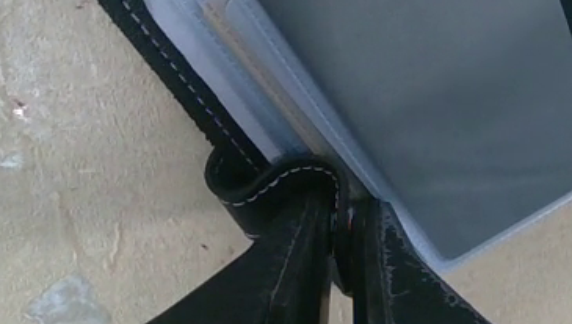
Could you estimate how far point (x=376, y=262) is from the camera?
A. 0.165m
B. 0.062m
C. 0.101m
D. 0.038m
C
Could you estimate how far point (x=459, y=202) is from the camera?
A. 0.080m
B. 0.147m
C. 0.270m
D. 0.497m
B
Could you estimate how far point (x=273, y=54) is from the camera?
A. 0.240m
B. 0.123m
B
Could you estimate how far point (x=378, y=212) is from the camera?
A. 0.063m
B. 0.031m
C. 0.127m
C
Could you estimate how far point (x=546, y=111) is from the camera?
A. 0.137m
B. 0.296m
A
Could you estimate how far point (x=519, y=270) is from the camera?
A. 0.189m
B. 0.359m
A
